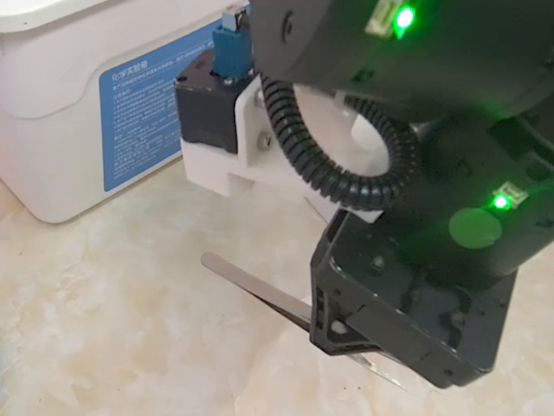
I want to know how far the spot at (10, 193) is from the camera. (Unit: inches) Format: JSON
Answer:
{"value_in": 15.6}
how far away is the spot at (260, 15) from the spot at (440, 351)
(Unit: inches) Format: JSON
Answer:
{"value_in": 4.5}
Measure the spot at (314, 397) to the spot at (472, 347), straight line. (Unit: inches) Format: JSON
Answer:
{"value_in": 6.8}
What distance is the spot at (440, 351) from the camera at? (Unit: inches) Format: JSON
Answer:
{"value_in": 7.2}
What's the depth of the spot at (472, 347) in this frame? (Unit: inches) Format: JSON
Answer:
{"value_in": 7.3}
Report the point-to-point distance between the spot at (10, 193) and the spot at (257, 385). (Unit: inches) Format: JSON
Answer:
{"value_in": 9.1}
